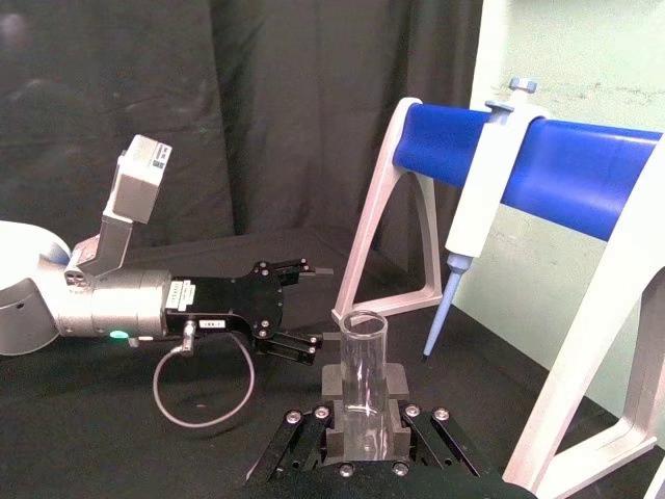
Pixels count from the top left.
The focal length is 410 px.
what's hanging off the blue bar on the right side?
A white and blue pipette
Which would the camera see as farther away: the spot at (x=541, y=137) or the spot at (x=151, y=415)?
spot at (x=151, y=415)
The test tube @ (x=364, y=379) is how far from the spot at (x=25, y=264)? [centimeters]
28.9
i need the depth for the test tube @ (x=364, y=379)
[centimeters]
14.5
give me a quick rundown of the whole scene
A silver robot arm with a black two-finger gripper reaches in from the left over a black surface, with a dark curtain behind it. On the right, a pipette hangs from a stand with a blue crossbar and white-grey legs, in front of a pale green wall. At the bottom center, the camera's own gripper holds a clear glass tube upright.
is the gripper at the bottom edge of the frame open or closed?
It's closed around a clear glass tube.
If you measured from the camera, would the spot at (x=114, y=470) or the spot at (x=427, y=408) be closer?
spot at (x=114, y=470)
